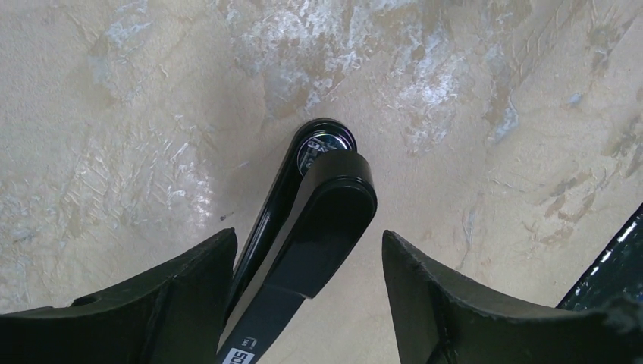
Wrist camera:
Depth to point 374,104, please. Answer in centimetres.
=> 18.1
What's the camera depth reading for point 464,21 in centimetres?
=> 17.5
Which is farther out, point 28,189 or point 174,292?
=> point 28,189
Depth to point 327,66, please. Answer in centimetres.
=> 17.1
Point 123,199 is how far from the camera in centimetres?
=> 17.5
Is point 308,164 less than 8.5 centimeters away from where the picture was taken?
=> No.
